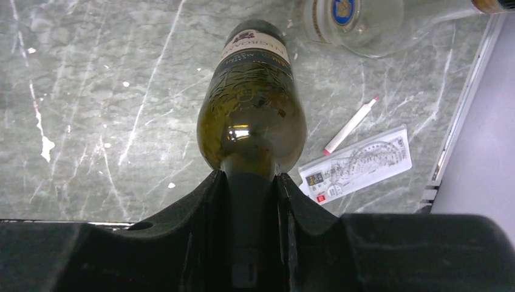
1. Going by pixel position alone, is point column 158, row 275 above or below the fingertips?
below
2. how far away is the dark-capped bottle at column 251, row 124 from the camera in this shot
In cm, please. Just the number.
14
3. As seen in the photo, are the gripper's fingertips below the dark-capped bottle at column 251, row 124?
yes
